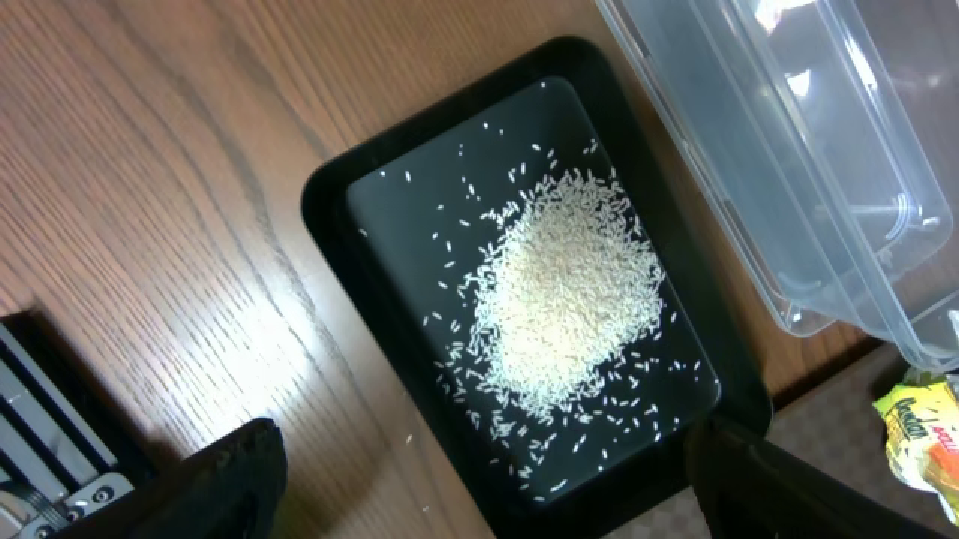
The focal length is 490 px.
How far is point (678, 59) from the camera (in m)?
0.278
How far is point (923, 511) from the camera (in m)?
0.360
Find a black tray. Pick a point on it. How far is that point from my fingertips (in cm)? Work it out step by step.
Where the fingertips would meet: at (478, 442), depth ≈ 9.5 cm
Black tray: at (550, 99), depth ≈ 30.0 cm
Forward = object depth − fingertip depth = 30.0 − 9.5 = 20.5 cm
Right of the fingertips ≈ 4.3 cm
Down from the fingertips ≈ -13.9 cm
Total distance = √(forward² + right² + down²) = √(20.5² + 4.3² + (-13.9)²) = 25.1 cm
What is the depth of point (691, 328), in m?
0.326
